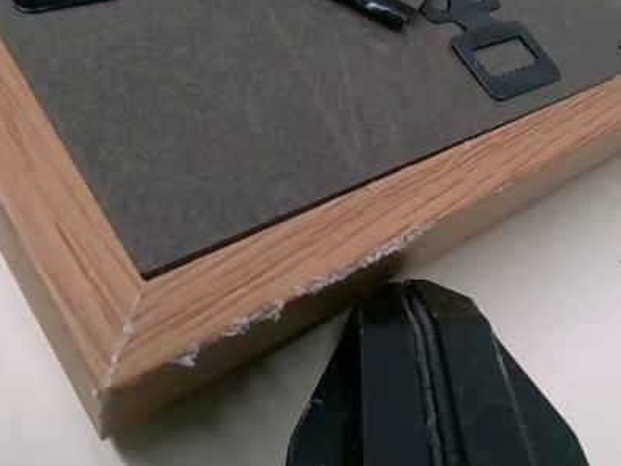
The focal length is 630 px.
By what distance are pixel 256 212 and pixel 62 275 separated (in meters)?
0.024

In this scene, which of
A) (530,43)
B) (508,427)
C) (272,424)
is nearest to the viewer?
(508,427)

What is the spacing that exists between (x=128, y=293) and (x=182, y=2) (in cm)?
5.2

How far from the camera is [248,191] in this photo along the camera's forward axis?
8.2 cm

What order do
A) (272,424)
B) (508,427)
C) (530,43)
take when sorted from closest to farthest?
(508,427), (272,424), (530,43)

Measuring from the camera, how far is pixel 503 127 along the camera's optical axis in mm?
106

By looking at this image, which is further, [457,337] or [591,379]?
[591,379]

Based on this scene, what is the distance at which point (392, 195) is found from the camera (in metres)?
0.089

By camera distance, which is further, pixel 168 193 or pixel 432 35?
pixel 432 35

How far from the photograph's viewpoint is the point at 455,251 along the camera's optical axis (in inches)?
4.31

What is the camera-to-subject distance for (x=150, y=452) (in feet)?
0.278

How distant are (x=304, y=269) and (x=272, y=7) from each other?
0.050m

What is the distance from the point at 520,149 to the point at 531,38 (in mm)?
33

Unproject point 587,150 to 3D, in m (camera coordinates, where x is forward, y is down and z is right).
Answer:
(0.114, -0.015, 0.052)

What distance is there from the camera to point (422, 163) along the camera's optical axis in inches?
3.71

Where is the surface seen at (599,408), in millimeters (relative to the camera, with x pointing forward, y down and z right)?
(105, 30, 50)

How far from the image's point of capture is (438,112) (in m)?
0.102

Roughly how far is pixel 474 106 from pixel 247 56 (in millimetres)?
40

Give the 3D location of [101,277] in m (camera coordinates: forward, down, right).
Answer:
(0.070, 0.005, -0.023)

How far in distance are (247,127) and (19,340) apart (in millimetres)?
44

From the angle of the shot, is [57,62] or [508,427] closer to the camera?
[508,427]

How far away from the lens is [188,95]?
0.291 feet

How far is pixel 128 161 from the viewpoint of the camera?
0.079m
